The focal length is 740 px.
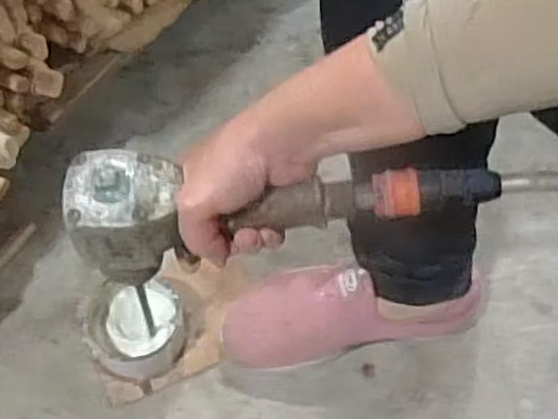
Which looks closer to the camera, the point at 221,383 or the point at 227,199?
the point at 227,199

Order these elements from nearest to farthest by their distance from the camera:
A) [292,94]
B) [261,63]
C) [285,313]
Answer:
[292,94]
[285,313]
[261,63]

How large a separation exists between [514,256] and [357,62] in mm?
428

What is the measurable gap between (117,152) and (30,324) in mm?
313

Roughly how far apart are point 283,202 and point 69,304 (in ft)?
1.105

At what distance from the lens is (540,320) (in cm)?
71.1

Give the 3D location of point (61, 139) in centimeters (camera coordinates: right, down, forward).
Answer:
(-22.8, -7.3, 76.1)

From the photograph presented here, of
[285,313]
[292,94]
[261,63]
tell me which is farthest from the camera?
[261,63]

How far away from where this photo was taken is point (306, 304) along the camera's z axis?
63.5 centimetres

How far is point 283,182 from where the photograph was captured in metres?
0.433

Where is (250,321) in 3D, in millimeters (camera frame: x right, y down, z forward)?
(-25, 99, 651)

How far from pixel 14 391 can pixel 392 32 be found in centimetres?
47.7

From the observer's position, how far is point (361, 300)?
61.8 centimetres

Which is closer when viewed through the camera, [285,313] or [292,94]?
[292,94]

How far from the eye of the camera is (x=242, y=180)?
1.364 feet

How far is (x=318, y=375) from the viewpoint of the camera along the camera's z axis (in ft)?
2.203

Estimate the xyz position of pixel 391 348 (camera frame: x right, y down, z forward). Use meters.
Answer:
(0.104, 0.128, 0.685)

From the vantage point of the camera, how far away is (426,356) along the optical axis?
0.686 m

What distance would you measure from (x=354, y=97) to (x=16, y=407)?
441mm

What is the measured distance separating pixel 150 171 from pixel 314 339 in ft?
0.875

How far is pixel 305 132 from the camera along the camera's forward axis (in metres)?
0.406

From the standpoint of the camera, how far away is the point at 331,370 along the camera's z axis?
0.674 metres

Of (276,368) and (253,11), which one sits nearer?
(276,368)
